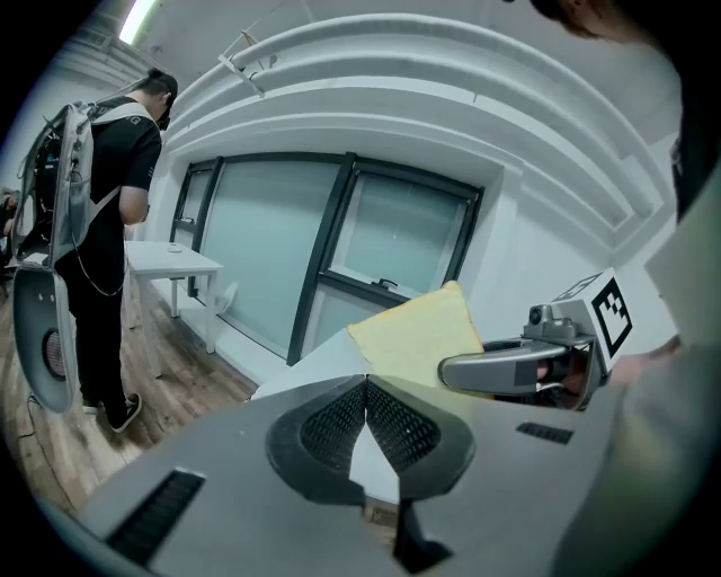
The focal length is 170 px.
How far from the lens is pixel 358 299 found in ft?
3.883

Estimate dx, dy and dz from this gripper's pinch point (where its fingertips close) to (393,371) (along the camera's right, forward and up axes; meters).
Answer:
(0.022, 0.041, -0.025)

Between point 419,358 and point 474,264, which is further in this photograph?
point 474,264

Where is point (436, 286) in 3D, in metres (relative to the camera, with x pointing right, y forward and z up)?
(0.481, 1.052, 0.015)

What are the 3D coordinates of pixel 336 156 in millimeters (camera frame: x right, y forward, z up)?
(-195, 1070, 994)

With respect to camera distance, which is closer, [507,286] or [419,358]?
[419,358]

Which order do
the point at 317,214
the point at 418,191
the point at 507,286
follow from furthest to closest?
the point at 317,214
the point at 418,191
the point at 507,286

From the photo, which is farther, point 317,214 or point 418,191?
point 317,214

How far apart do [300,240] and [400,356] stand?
4.216 feet

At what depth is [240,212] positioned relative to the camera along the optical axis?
4.492ft

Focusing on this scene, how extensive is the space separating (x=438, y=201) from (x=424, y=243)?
0.305 meters

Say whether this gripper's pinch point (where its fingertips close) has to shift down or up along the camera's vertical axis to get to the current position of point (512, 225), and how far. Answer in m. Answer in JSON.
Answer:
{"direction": "up", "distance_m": 0.355}

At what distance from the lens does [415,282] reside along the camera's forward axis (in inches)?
42.86

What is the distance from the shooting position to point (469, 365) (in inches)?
4.52

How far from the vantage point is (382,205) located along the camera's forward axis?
3.516 feet

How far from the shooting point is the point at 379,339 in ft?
0.528

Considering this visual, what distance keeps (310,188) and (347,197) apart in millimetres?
364

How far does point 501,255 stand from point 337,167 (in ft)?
4.033

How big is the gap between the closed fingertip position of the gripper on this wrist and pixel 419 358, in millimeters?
59

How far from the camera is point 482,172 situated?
2.361 feet

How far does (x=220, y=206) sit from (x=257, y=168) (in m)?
0.621

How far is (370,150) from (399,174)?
0.818 ft

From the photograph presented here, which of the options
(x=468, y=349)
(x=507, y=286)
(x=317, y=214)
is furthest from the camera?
(x=317, y=214)

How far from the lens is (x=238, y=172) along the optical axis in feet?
4.426

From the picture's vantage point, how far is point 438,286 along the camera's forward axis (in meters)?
1.047

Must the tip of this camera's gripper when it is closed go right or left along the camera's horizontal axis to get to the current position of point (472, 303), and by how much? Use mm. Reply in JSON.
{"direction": "right", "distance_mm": 503}

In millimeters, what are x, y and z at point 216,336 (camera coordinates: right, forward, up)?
(-1310, 1227, -426)
